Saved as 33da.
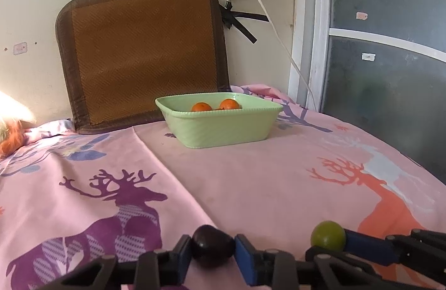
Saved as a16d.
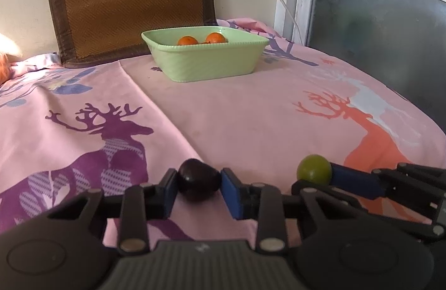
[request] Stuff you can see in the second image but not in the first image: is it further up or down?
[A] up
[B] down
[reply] B
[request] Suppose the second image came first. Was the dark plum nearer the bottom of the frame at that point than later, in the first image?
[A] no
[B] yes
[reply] A
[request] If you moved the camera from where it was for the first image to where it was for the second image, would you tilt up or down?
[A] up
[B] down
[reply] B
